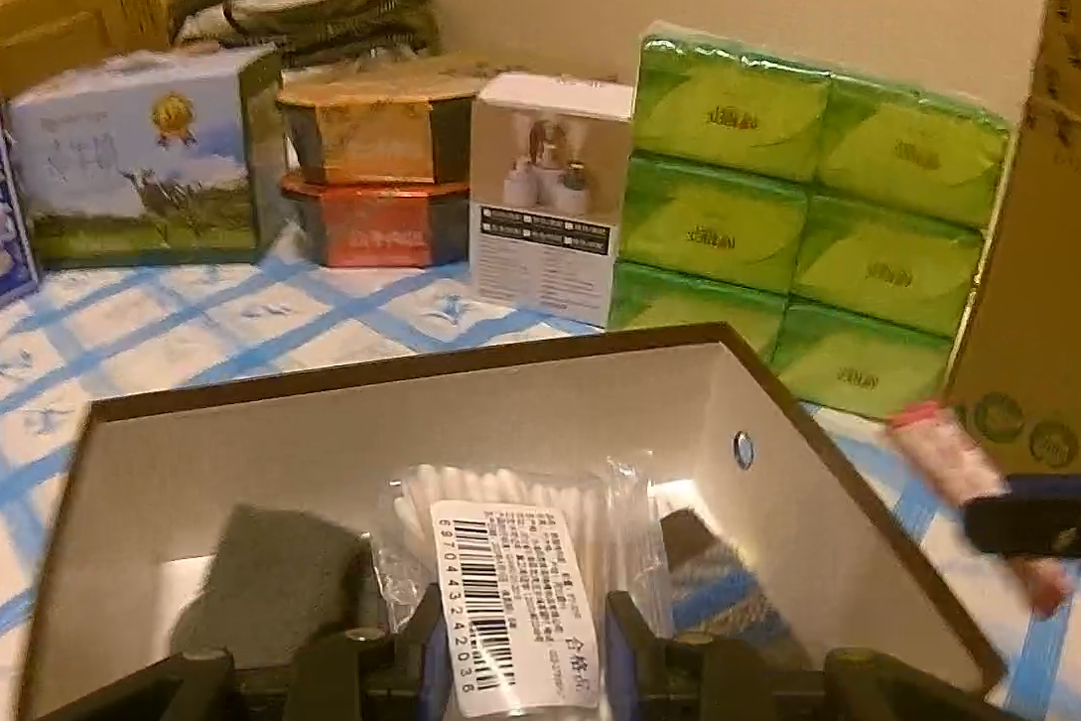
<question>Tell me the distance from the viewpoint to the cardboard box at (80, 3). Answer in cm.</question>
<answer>~95.7 centimetres</answer>
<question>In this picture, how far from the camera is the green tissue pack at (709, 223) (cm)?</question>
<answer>~50.3 centimetres</answer>
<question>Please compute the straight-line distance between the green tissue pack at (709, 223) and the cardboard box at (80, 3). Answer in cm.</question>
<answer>~117.4 centimetres</answer>
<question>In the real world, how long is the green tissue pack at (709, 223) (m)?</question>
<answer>~0.130 metres</answer>
